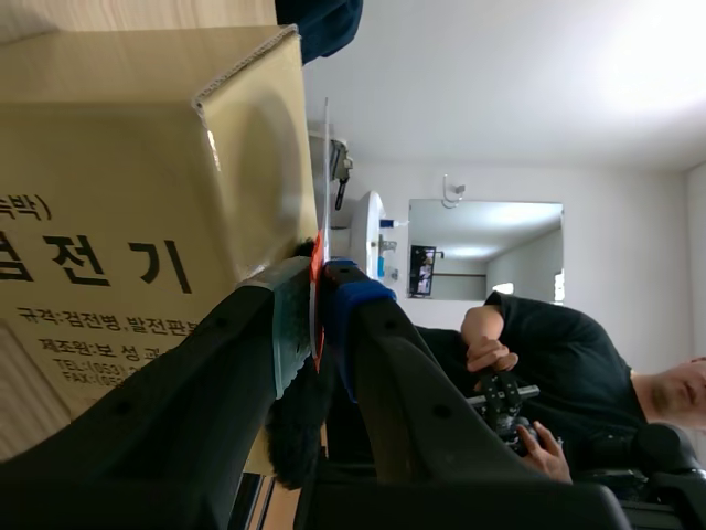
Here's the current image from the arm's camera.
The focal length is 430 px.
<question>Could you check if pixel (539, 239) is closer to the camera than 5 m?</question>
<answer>yes</answer>
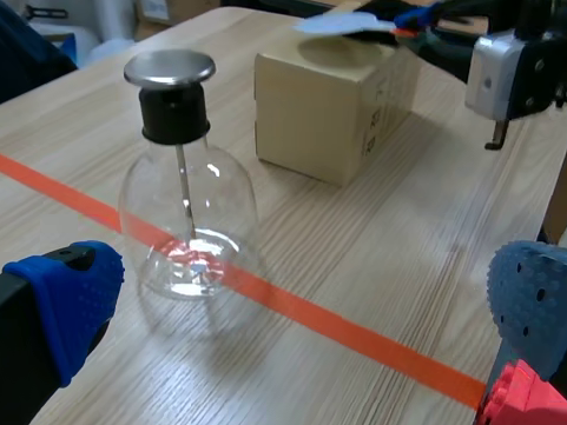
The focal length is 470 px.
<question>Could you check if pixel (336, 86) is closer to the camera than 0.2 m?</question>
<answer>no</answer>
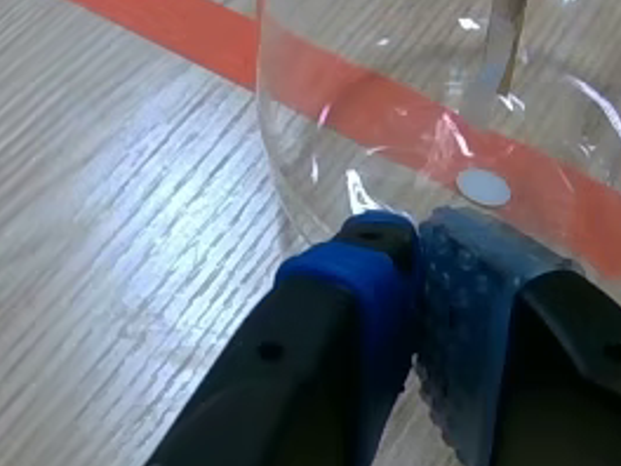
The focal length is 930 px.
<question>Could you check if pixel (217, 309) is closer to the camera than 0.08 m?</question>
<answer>no</answer>
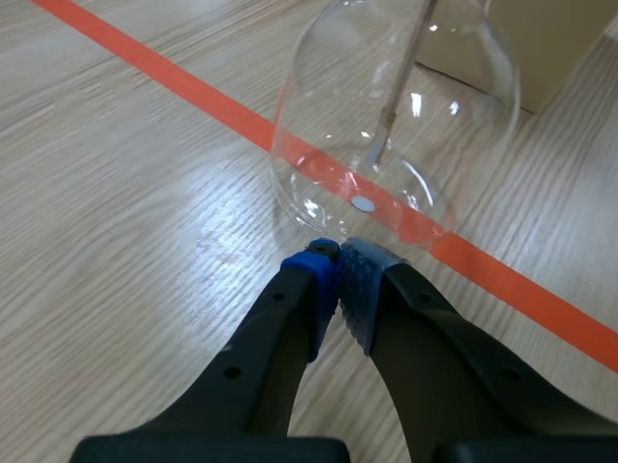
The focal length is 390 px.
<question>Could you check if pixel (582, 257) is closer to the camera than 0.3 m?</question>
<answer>yes</answer>
